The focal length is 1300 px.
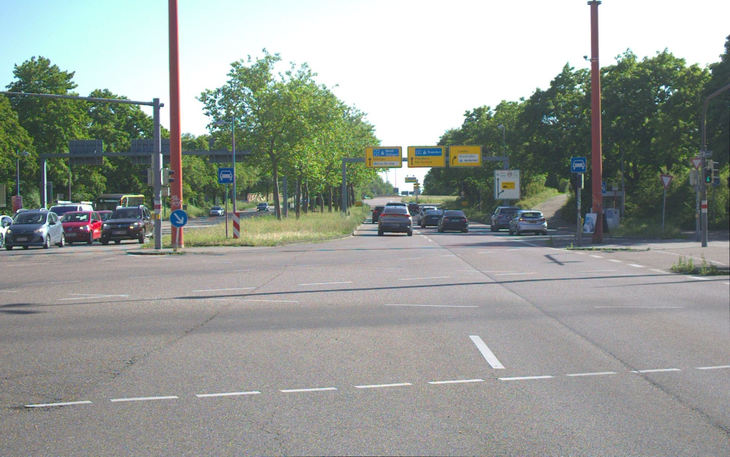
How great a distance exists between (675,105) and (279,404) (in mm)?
64741

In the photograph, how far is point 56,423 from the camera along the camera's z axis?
954 centimetres

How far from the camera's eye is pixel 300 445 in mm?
8665

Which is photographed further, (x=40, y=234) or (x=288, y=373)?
(x=40, y=234)

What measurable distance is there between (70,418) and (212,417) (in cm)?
106

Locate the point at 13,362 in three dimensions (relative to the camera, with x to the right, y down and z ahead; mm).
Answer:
(-3472, 1366, 12937)

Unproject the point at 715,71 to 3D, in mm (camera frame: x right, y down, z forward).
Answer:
(19395, -8333, 71658)

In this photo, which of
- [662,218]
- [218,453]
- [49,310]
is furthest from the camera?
[662,218]

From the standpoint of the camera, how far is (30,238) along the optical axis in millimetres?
50306

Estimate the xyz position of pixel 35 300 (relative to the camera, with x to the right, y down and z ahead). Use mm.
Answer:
(-5324, 1234, 21195)

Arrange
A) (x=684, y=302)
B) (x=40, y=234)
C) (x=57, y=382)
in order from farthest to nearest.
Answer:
(x=40, y=234)
(x=684, y=302)
(x=57, y=382)

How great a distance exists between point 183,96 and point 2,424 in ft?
128

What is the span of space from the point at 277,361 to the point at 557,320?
19.4 feet

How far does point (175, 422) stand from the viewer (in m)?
9.67

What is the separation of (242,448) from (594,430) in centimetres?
254

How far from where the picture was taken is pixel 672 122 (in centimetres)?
7369

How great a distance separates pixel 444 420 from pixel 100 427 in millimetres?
2514

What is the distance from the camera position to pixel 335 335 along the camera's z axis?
1564cm

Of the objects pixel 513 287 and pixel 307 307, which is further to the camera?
pixel 513 287

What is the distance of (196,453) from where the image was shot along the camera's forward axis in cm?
836

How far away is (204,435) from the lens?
904 cm

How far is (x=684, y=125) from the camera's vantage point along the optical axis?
7349 cm
